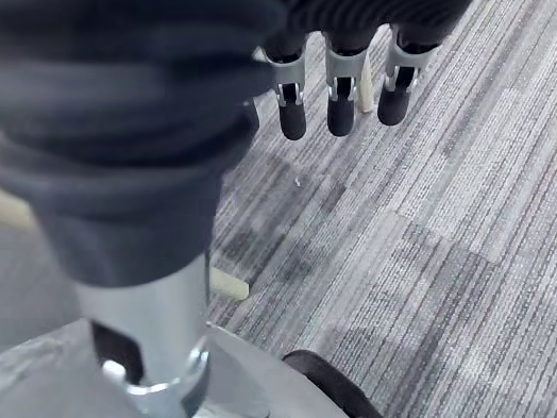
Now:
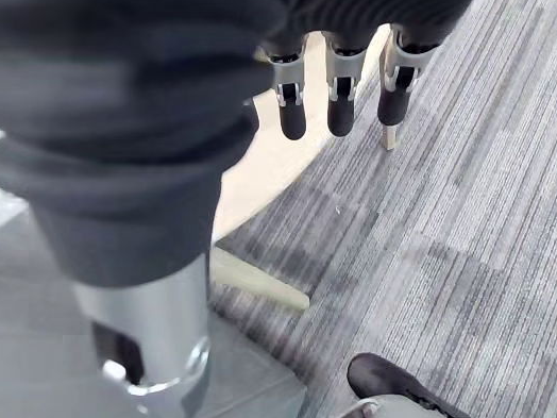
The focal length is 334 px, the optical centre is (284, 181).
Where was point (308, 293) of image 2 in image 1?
[249, 280]
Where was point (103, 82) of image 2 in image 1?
on the gripper
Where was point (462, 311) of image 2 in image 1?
[441, 314]
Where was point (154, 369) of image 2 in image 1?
on the gripper
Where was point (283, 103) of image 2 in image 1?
on the gripper
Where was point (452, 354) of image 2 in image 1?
[422, 372]
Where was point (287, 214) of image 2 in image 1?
[238, 185]
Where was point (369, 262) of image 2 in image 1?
[327, 245]
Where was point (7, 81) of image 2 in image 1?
on the gripper
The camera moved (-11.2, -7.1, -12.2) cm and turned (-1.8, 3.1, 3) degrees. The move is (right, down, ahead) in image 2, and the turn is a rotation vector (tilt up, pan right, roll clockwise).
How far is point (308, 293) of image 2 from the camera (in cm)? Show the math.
Same point in image 1: (249, 280)
Lens distortion: small
With the camera's turn undone = (249, 280) rotated by (1.8, -3.1, -3) degrees = (236, 271)
Shift in x = 236 − 308 = -72 px
Pixels from centre = 236 − 284 = -48 px
Depth = (focal length × move right − pixels from centre × move ahead) ÷ shift = (334 × (-11.2) − (-48) × (-12.2)) ÷ (-72) = (-3740.8 − 585.6) ÷ (-72) = -4326.4 ÷ (-72) = 60.1 cm
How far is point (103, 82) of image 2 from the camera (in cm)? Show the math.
Same point in image 1: it moves with the camera, so can't triangulate
Depth by eye ≈ 4.8 cm
